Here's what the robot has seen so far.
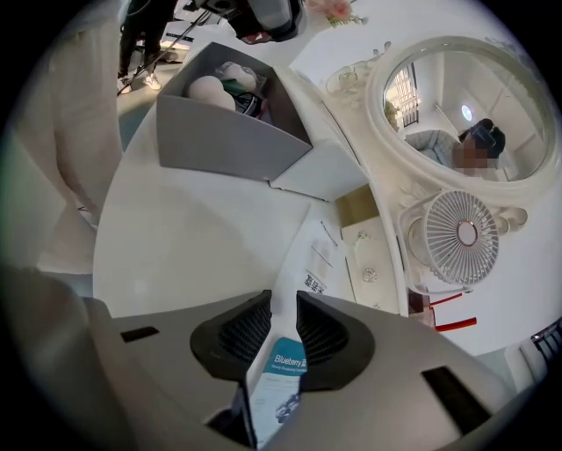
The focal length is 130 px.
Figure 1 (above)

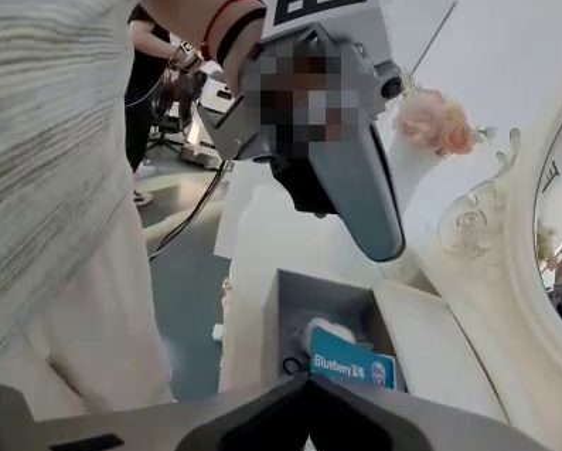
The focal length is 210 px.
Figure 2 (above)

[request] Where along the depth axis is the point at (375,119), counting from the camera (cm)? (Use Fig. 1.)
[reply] 24.8 cm.
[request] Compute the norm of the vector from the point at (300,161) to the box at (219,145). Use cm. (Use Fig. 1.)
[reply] 7.2 cm.
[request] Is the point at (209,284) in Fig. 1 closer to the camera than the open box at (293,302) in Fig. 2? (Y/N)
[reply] Y.
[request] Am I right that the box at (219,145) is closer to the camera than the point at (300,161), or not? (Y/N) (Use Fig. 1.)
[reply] Y.
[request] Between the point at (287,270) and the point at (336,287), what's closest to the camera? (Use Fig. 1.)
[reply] The point at (287,270).
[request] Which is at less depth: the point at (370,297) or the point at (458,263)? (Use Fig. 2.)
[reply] The point at (370,297).
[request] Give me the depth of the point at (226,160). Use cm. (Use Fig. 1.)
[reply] 9.7 cm.
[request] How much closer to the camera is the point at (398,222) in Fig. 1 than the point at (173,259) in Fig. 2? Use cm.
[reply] 106.0 cm.
